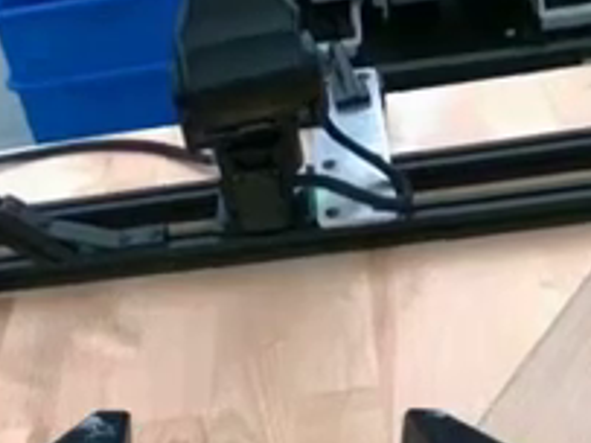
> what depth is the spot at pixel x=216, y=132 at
55.8 centimetres
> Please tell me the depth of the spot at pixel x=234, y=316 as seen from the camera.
58.6 centimetres
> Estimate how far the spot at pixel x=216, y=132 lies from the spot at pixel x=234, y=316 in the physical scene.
11.5 centimetres
